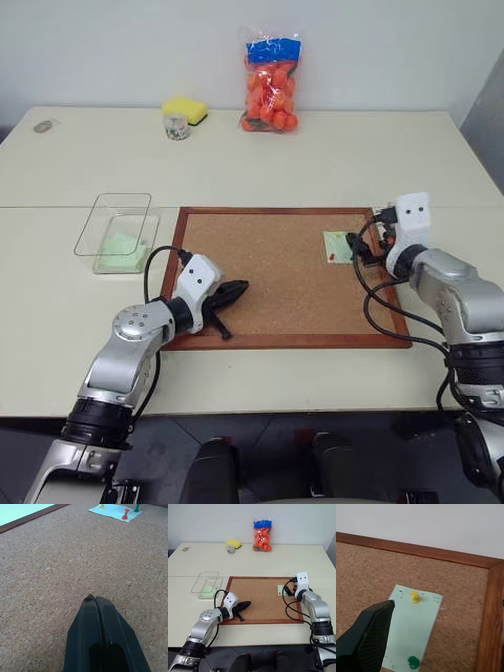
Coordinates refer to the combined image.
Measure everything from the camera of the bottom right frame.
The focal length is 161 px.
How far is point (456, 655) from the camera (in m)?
0.121
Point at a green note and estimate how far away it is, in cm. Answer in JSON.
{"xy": [412, 631], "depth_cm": 13.4}
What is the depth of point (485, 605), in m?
0.145
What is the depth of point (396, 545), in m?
0.199
